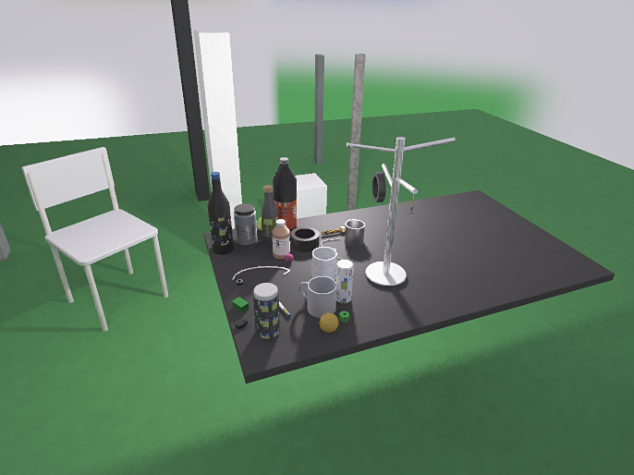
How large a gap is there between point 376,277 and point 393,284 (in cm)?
6.2

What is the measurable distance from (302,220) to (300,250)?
0.244 meters

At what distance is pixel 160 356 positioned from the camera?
7.552ft

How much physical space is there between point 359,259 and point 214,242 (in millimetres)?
520

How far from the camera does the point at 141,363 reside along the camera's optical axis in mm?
2259

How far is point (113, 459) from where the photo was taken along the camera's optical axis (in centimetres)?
182.4

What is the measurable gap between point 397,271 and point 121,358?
5.165 ft

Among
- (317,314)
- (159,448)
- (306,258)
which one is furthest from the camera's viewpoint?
(159,448)

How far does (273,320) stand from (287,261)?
37.5 cm

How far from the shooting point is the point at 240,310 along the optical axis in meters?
1.326

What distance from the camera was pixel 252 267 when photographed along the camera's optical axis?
1526mm

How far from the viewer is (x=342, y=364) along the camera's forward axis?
2258 mm

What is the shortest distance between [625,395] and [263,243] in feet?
6.256

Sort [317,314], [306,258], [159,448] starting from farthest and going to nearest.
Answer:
1. [159,448]
2. [306,258]
3. [317,314]

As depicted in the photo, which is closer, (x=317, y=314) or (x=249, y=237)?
(x=317, y=314)

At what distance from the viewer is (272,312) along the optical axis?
3.899 ft

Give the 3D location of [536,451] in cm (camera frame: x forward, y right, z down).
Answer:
(184.6, 93.2, 90.9)

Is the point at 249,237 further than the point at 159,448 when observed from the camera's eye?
No

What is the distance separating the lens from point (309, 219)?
6.045ft

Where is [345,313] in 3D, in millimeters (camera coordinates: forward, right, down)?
(1307, 85, 227)

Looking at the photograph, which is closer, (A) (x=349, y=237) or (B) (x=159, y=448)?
(A) (x=349, y=237)

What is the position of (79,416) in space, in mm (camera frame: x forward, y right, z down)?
(1997, -1043, 786)

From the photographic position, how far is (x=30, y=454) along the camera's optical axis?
1.846 m
